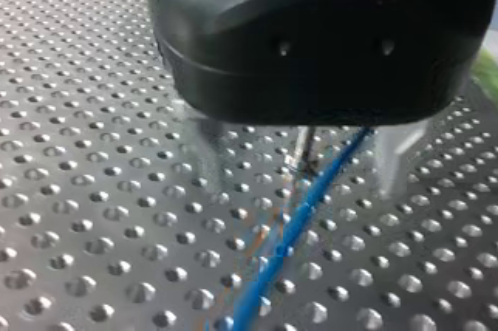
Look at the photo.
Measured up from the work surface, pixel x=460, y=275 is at 0.0 cm.
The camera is 12.7 cm above the work surface.
